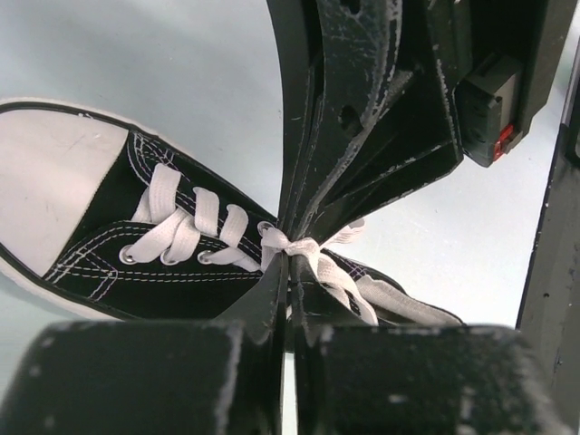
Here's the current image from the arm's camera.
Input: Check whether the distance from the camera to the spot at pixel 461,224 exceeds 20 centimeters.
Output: yep
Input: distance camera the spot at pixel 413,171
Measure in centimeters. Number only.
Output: 13.7
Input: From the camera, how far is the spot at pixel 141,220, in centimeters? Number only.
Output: 14.9
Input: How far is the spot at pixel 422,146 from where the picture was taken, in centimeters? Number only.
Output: 11.8
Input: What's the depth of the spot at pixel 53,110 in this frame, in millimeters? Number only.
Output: 142
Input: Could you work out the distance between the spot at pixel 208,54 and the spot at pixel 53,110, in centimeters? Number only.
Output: 10.0
